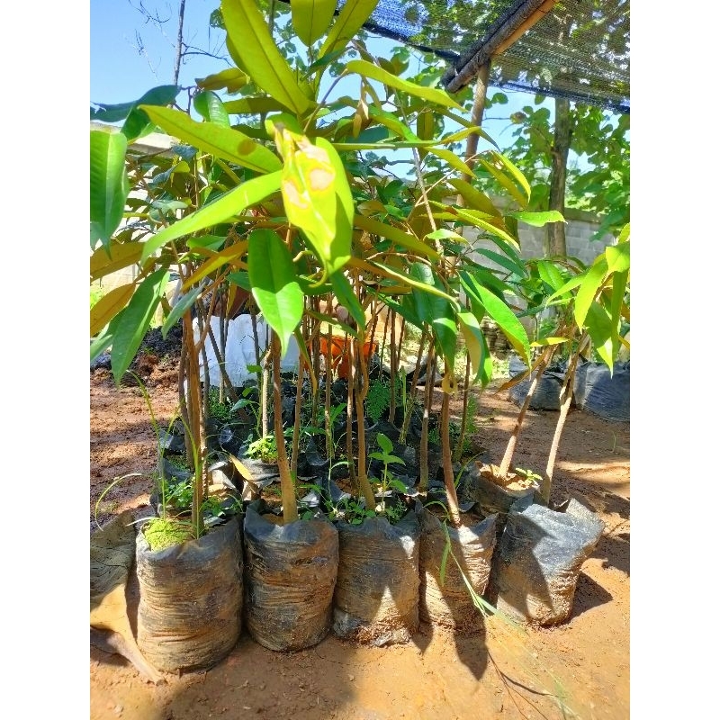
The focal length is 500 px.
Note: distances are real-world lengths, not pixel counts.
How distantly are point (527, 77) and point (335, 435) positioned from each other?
1.59m

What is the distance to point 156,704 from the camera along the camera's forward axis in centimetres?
80

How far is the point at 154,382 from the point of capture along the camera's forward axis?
9.95ft

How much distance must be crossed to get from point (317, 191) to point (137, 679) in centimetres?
88

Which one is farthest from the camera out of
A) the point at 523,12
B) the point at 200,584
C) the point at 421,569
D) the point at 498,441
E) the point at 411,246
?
the point at 498,441

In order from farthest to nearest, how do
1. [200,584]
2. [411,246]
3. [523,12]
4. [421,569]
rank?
[523,12] → [421,569] → [200,584] → [411,246]

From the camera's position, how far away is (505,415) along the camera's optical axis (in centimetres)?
283

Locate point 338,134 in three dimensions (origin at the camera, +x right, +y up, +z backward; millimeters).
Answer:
(-29, 308, -688)

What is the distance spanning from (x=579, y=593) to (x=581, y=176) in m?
3.01

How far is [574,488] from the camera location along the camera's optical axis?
71.9 inches

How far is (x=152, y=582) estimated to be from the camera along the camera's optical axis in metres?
0.81

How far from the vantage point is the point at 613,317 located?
2.41ft

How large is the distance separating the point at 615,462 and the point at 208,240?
2142 mm

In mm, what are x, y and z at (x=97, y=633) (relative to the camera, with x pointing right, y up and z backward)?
(-472, -491, -906)

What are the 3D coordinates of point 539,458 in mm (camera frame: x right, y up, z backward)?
(741, -407, -2078)

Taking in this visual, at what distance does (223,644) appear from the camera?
88 cm

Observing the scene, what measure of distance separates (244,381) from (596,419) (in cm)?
211

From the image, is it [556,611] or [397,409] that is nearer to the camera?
[556,611]

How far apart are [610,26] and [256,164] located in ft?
5.38

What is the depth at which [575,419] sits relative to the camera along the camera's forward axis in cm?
294

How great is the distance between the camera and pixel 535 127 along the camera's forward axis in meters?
3.36

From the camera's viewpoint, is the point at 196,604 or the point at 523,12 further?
the point at 523,12

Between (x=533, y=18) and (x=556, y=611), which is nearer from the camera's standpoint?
(x=556, y=611)
